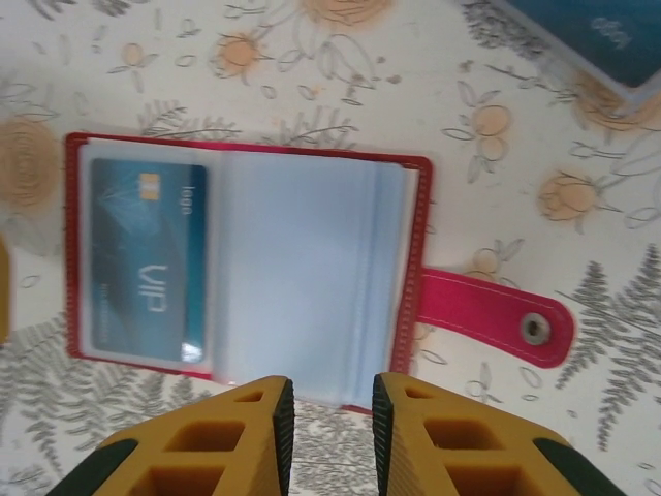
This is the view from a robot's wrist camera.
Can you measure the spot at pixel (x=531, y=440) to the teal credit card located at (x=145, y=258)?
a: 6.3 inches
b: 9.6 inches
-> a
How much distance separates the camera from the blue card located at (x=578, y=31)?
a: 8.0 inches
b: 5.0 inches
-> b
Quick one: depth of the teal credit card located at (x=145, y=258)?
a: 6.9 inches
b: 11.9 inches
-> a
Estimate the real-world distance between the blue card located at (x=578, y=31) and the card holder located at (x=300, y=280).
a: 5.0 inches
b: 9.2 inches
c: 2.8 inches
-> a
